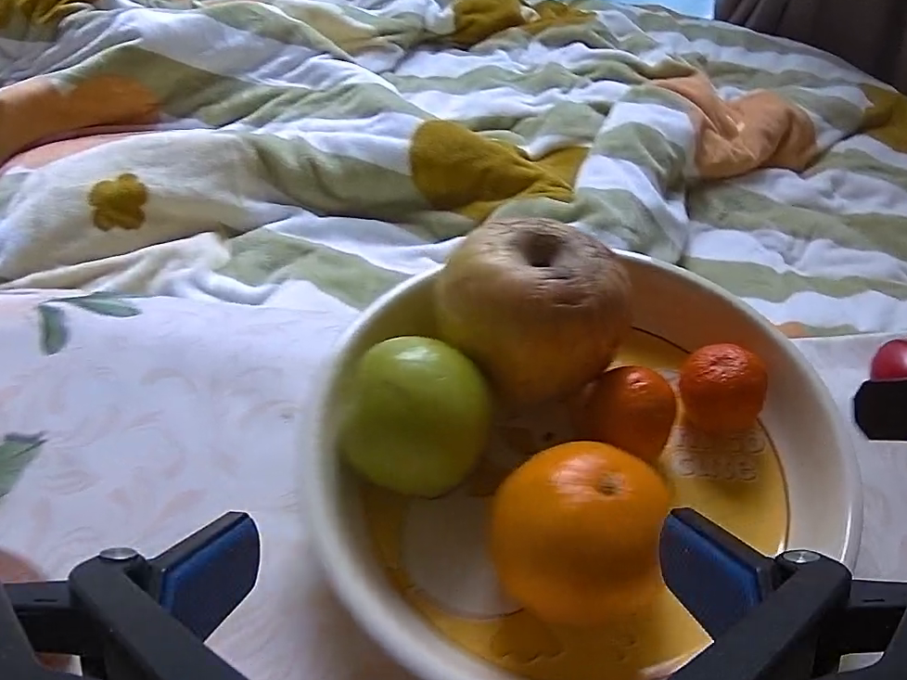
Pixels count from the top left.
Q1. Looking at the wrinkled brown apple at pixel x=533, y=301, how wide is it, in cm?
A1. ~6.8 centimeters

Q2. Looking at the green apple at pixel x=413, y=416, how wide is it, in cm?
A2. ~5.0 centimeters

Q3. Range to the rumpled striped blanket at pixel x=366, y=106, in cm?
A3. ~69.3 centimeters

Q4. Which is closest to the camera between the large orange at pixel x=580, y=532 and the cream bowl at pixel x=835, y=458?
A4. The large orange

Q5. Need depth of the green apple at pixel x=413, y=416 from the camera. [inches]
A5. ~8.4 inches

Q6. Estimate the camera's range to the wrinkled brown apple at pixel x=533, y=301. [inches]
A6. ~8.9 inches

